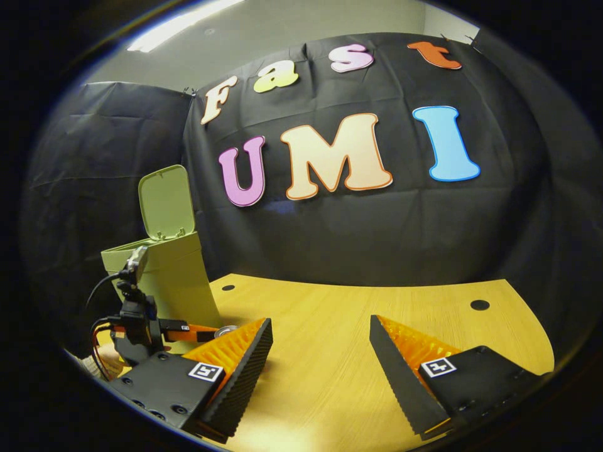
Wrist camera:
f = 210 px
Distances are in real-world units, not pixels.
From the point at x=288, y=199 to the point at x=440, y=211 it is 44.4 centimetres.
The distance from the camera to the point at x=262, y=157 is 68.5 centimetres.
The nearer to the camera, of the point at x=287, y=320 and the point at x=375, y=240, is the point at x=287, y=320.
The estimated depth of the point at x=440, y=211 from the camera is 44.0 centimetres.
